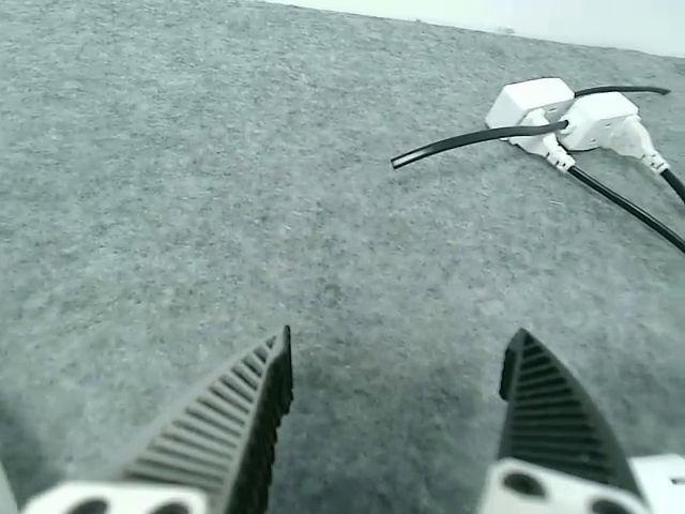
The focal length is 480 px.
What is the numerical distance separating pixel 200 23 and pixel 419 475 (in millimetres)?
324

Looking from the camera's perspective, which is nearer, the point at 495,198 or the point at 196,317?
the point at 196,317

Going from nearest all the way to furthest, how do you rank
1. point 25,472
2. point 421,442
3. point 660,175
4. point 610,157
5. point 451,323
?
1. point 25,472
2. point 421,442
3. point 451,323
4. point 660,175
5. point 610,157

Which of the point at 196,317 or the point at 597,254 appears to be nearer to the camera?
the point at 196,317

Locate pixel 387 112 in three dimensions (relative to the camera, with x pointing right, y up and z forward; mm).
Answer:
(30, 93, 310)

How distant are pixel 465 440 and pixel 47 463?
142 millimetres

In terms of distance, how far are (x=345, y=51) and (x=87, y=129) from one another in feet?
0.615

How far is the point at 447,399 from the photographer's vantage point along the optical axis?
18.9 centimetres

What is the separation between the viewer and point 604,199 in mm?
289

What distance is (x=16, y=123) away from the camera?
0.805ft

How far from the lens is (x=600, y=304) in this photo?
234 millimetres

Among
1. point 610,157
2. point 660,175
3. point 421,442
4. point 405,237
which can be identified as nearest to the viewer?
point 421,442

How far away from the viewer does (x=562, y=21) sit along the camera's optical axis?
41.2 centimetres

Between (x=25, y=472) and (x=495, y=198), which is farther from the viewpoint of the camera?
(x=495, y=198)

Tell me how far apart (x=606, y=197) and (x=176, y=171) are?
0.797 feet

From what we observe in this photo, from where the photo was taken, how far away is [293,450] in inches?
6.59

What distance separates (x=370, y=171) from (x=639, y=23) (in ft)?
1.056

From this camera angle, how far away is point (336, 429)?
174mm

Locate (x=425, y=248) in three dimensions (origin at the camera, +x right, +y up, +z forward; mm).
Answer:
(42, 4, 239)

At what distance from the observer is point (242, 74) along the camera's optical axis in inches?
12.22

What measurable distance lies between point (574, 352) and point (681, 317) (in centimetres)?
7.0

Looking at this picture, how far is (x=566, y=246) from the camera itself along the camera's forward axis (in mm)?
256

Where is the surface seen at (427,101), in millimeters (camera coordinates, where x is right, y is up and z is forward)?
(59, 106, 327)
